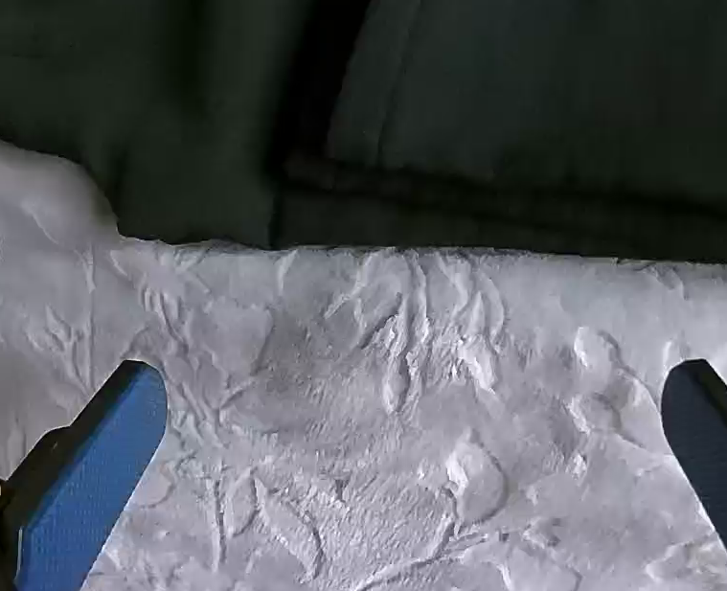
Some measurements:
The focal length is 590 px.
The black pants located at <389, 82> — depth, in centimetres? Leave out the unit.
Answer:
16.7
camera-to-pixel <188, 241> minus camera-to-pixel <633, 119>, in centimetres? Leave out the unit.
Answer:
4.9
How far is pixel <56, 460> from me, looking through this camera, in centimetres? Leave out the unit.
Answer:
8.2
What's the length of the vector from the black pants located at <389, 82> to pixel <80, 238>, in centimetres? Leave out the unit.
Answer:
14.4
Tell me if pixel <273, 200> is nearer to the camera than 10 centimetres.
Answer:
no
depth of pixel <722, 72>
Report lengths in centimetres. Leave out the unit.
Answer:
15.0
